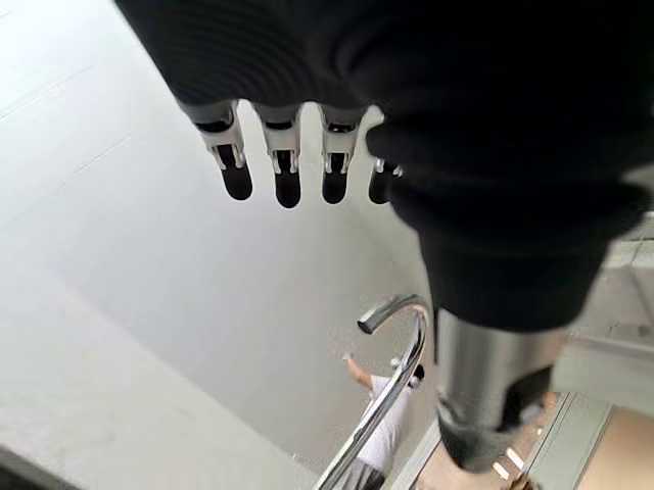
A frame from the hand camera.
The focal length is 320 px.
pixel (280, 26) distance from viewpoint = 5.8 cm
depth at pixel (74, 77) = 104.9 cm
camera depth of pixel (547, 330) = 6.0 cm
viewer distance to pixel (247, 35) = 6.1 cm
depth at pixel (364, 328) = 33.7 cm
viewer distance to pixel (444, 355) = 7.7 cm
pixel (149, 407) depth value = 60.8 cm
